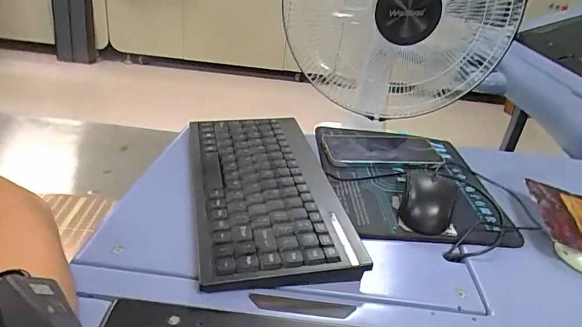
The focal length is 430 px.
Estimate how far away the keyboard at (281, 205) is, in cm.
47.3
